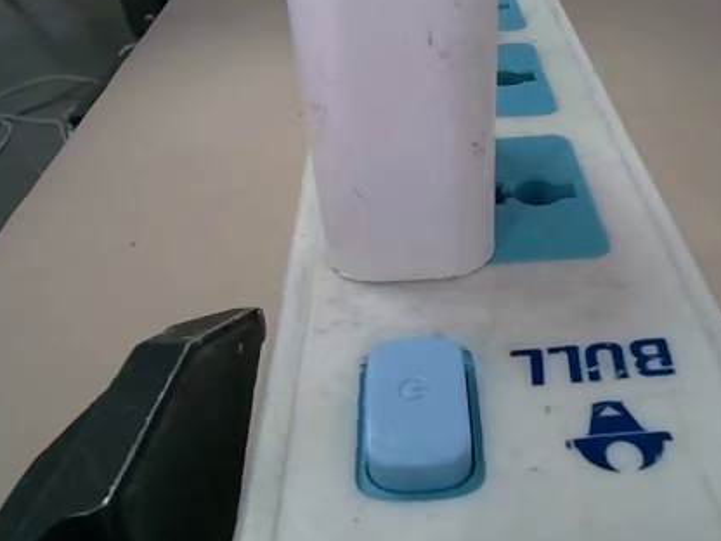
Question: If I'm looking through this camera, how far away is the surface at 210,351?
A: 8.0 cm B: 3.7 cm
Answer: A: 8.0 cm

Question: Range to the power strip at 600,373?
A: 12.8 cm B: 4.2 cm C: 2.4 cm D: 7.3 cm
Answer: D: 7.3 cm

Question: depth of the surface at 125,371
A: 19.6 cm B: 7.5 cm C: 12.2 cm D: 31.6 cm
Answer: B: 7.5 cm

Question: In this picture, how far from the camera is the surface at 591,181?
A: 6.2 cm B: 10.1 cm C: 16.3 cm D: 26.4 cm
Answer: B: 10.1 cm

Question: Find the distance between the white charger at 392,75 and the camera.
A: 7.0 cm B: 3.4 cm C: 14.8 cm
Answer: A: 7.0 cm

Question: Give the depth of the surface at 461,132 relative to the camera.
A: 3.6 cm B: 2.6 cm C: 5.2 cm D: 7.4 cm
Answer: D: 7.4 cm

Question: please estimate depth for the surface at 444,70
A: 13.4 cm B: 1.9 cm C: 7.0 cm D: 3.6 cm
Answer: C: 7.0 cm

